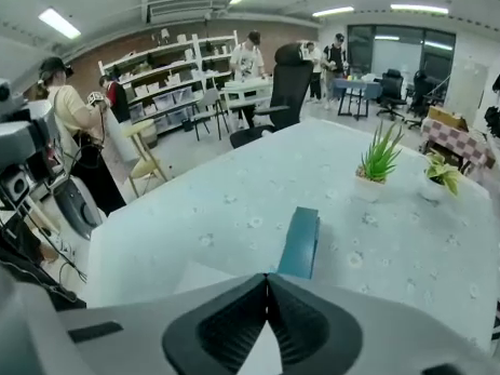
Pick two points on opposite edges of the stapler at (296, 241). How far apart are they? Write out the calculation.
Real size ≈ 3.4 cm
Opposite edges: (285, 239), (317, 245)
Size in the image = √((317 − 285)² + (245 − 239)²) = 33 px
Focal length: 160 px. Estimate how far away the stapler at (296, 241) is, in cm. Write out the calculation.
Distance from the camera = focal length × real size ÷ size in the image = 160 × 3.4 ÷ 33 = 16.5 cm
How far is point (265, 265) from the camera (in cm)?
19.8
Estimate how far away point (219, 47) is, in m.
2.988
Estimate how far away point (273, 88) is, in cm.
134.8
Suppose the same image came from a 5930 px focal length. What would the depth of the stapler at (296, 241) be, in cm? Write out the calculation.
Distance from the camera = focal length × real size ÷ size in the image = 5930 × 3.4 ÷ 33 = 611.0 cm
